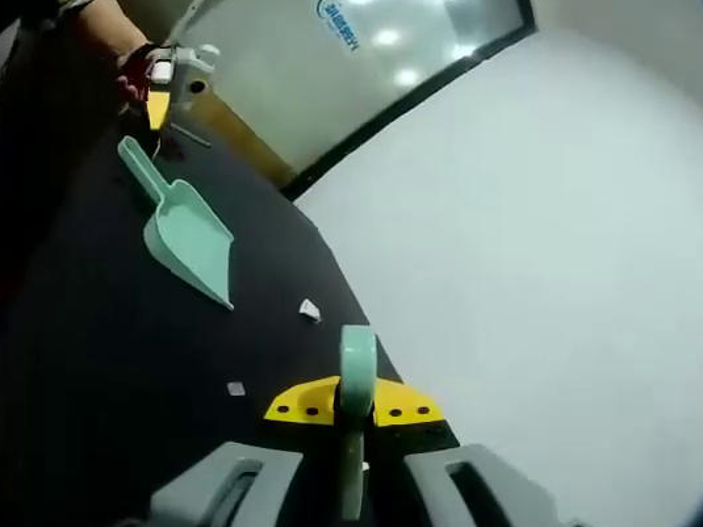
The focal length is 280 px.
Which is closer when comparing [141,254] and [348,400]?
[348,400]

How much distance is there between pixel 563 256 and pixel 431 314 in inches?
14.27

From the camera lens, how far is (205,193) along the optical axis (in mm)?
392

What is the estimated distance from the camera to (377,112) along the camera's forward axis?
1020 mm

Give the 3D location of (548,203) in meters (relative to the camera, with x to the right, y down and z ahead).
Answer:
(0.522, -0.154, 0.588)

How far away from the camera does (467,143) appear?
0.797m

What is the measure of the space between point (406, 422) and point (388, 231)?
0.762 metres

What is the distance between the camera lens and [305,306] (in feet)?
1.458

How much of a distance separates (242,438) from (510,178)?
32.60 inches

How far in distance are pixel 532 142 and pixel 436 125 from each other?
36.4 cm

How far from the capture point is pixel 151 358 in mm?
155

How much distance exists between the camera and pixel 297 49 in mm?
720

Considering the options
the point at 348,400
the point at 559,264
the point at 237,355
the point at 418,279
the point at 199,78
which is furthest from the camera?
the point at 418,279

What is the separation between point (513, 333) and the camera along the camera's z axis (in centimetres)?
53.1

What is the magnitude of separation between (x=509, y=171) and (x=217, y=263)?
0.772m

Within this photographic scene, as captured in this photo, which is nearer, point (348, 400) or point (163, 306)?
point (348, 400)

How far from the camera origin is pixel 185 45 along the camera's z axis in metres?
0.562

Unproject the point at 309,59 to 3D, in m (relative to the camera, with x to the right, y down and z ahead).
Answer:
(-0.151, -0.701, 0.764)

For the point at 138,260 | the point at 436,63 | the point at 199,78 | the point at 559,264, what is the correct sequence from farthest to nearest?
the point at 436,63 > the point at 559,264 > the point at 199,78 > the point at 138,260

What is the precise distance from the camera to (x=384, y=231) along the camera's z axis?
824mm

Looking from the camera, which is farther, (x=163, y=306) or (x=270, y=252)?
(x=270, y=252)

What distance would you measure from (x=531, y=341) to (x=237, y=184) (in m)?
0.730

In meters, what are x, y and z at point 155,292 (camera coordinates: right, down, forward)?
(-0.170, 0.027, 0.197)
